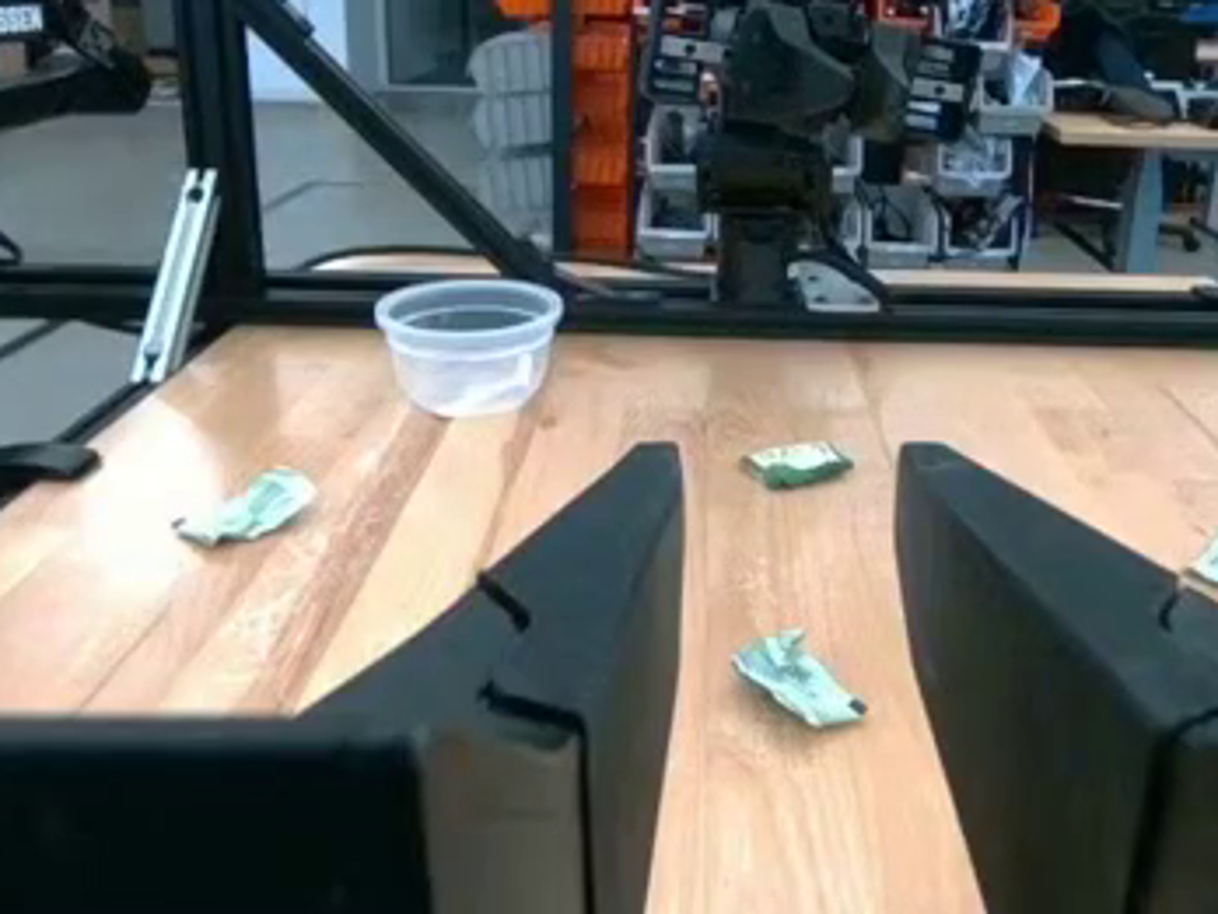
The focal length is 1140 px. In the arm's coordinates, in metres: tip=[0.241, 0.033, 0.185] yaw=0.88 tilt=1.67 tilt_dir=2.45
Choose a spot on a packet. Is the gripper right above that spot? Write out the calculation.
Packet: at (799, 684)
Where the gripper would land: below the image
Offset right in the image ≈ 0.033 m
Offset up in the image ≈ 0.240 m
Image right, in the arm's axes = (cos(yaw), sin(yaw)) = (cos(0.88), sin(0.88)) = (0.637, 0.771)
Image up, in the arm's axes = (-sin(yaw), cos(yaw)) = (-0.771, 0.637)
Move = offset right × image right + offset up × image up = 0.033 × (0.637, 0.771) + 0.240 × (-0.771, 0.637) = (-0.164, 0.178) m
New position = tip + move = (0.241, 0.033) + (-0.164, 0.178) = (0.077, 0.211) m
Length of the move = √((-0.164)² + 0.178²) = 0.242 m
Lined up (within 0.02 m)? 0.242 ≥ 0.02, so no
